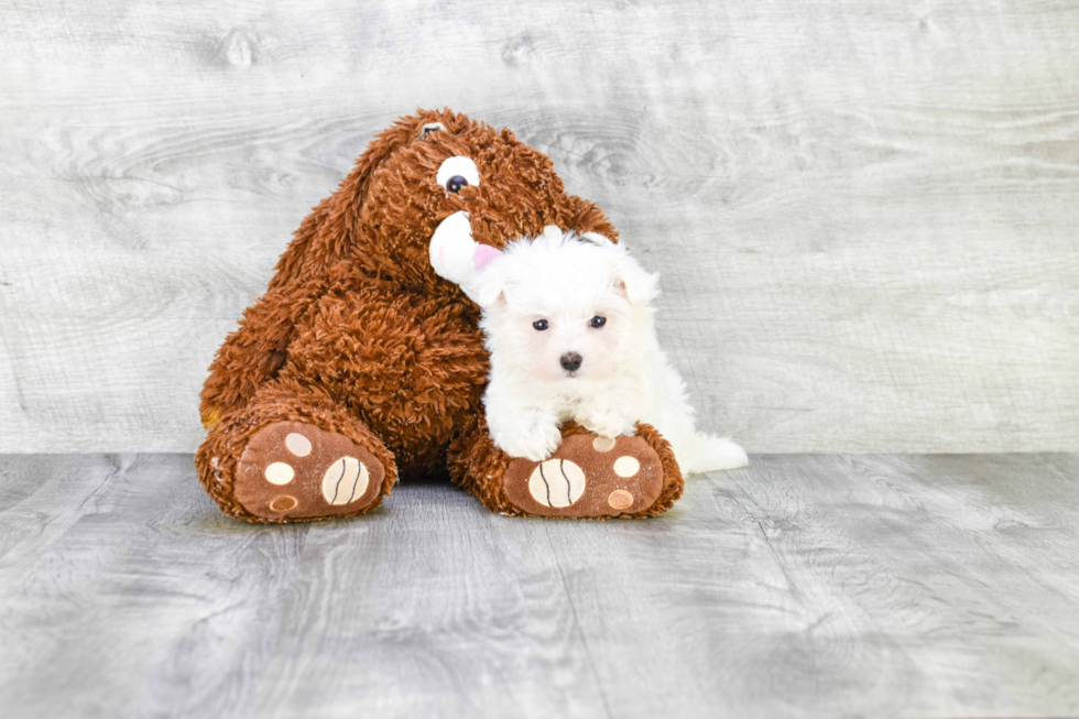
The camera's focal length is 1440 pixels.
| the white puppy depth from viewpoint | 1.051 m |
